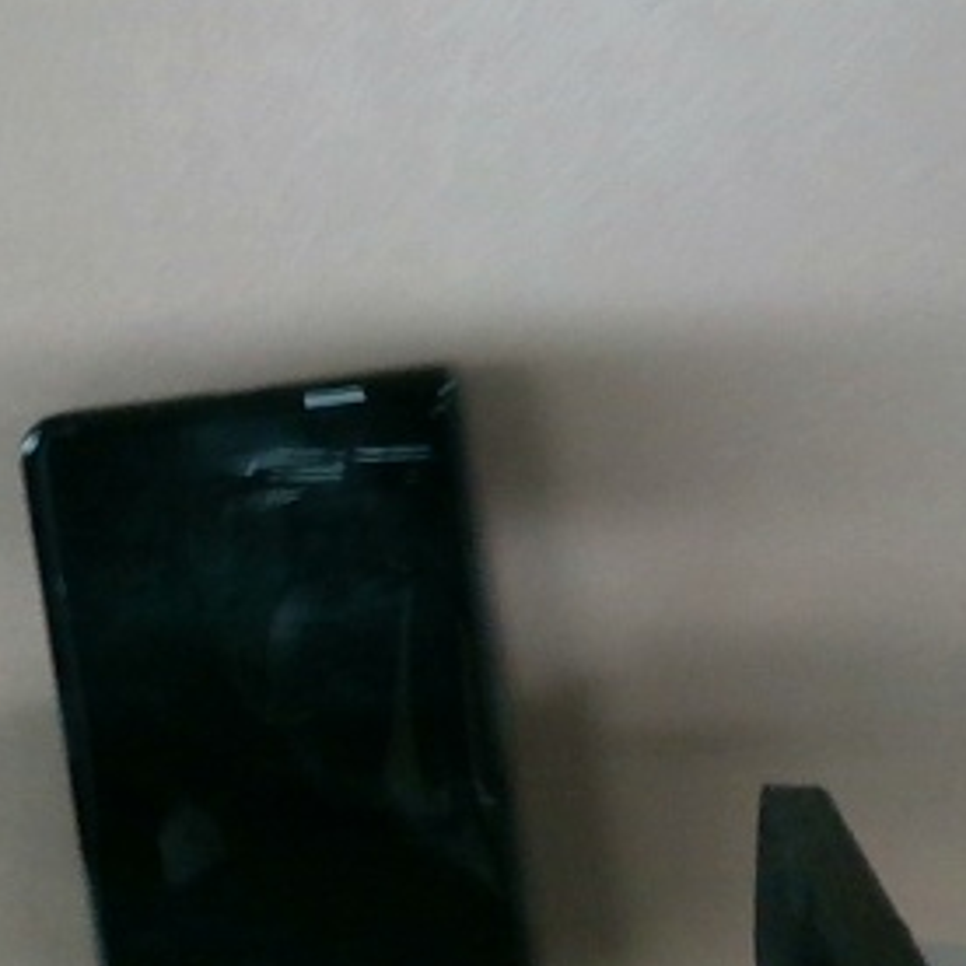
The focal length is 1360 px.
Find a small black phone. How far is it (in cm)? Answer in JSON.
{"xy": [267, 603], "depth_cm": 20.7}
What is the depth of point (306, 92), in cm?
21.5
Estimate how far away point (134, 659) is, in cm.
20.9
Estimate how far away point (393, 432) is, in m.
0.204
